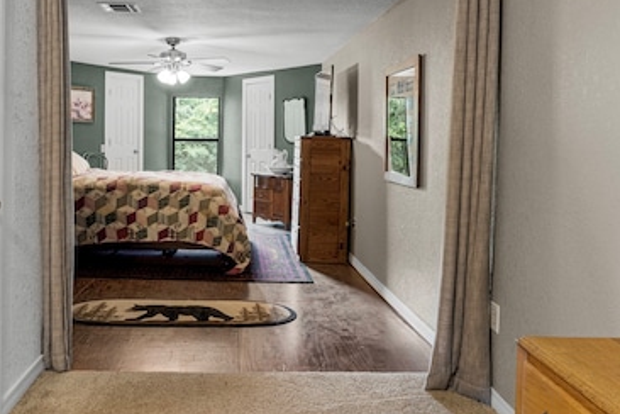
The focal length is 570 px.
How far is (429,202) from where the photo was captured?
12.5 ft

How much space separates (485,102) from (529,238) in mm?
642

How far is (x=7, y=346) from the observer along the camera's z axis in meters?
2.44

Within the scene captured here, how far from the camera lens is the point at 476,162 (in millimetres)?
2734

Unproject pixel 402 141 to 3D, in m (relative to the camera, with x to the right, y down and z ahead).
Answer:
(0.67, -0.49, 4.28)

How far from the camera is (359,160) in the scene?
5618 mm

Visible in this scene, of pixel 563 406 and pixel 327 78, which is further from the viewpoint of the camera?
pixel 327 78

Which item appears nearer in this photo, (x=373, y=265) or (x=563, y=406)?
(x=563, y=406)

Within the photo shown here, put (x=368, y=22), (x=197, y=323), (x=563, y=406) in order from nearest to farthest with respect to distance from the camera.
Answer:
(x=563, y=406)
(x=197, y=323)
(x=368, y=22)

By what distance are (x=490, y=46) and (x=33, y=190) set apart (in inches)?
88.7

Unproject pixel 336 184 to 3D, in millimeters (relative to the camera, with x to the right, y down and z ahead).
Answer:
(246, -237, 5778)

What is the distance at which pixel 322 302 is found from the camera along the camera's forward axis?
451 cm

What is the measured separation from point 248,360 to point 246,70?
5.76m

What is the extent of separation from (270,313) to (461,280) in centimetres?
170

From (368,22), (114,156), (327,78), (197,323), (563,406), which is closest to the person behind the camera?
(563,406)

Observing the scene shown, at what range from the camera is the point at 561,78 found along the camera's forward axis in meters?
2.26

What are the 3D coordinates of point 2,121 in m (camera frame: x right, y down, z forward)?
(-1.28, -0.35, 2.23)

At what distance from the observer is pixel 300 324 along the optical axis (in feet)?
12.9

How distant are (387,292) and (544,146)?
2476 mm

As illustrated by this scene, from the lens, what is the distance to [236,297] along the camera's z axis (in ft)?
14.8

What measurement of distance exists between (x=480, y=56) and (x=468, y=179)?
562mm

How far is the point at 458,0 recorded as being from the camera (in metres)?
2.68

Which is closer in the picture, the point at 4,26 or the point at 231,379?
the point at 4,26
